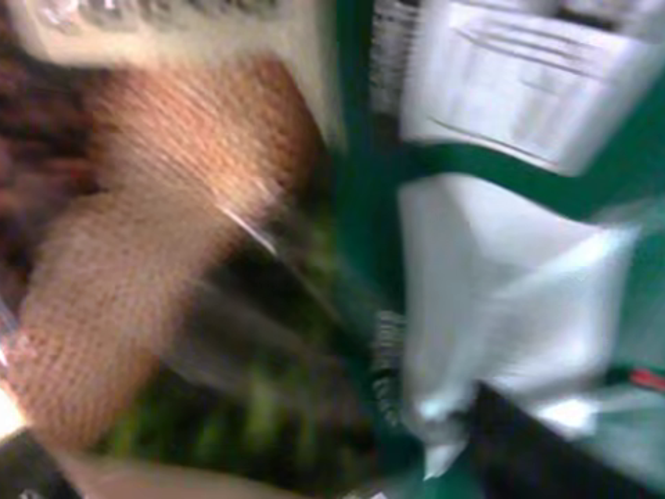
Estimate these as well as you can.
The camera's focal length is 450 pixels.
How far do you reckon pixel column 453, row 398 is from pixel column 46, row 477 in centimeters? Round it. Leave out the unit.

8

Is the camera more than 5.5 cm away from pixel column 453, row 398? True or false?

true

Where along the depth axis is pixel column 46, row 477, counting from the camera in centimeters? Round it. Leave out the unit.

7

